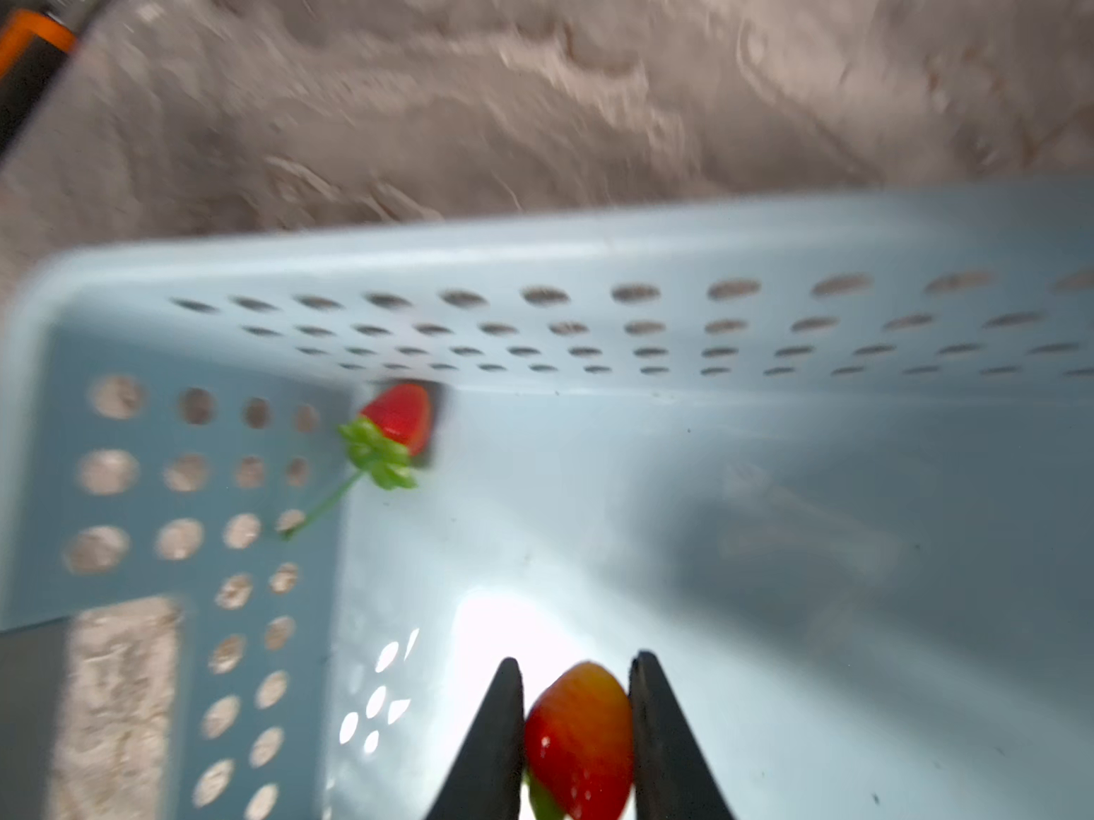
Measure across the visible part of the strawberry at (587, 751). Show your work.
Real size ≈ 1.6 cm
Opposite edges: (525, 754), (633, 750)
Apparent size = √((633 - 525)² + (754 - 750)²) = 108 px
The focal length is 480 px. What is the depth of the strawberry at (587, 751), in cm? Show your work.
Depth = focal length · real size / apparent size = 480 · 1.6 / 108 = 7.1 cm
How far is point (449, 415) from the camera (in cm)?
15.8
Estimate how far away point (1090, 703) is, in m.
0.113
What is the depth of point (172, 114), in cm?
20.2
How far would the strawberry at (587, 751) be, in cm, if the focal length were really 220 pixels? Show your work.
Depth = focal length · real size / apparent size = 220 · 1.6 / 108 = 3.3 cm
